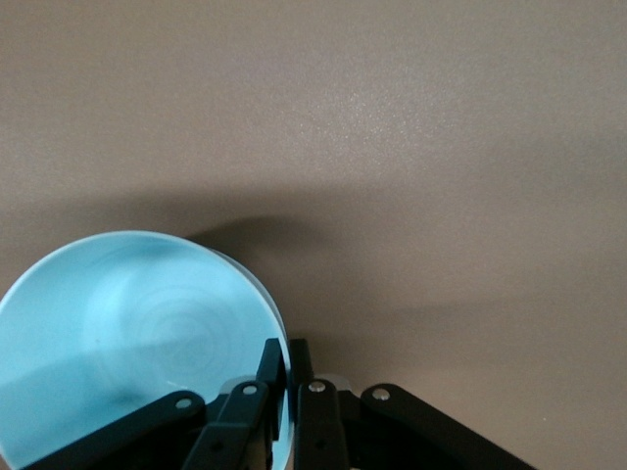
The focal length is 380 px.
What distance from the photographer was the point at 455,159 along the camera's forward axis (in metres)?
0.164

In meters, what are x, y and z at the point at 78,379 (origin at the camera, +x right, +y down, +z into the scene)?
(-0.095, 0.057, 0.150)

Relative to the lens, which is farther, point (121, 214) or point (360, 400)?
point (121, 214)

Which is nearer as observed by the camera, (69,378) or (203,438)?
(203,438)

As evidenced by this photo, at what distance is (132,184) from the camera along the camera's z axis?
0.524 feet

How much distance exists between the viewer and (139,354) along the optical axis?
0.165 metres

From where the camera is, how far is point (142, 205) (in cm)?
16.1

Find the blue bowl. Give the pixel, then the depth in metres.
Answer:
[127, 333], 0.163 metres

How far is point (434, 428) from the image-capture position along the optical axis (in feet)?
0.333

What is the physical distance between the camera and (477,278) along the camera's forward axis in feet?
0.568

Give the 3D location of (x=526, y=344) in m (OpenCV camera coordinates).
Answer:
(0.100, 0.051, 0.179)

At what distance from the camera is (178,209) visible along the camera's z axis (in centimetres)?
16.3

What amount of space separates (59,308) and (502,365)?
0.192 meters

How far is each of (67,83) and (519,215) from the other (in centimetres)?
20.1

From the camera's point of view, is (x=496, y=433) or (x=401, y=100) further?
(x=496, y=433)

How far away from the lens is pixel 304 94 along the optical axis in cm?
15.7

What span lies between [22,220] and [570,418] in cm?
27.0

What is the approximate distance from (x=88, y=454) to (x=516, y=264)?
6.84 inches
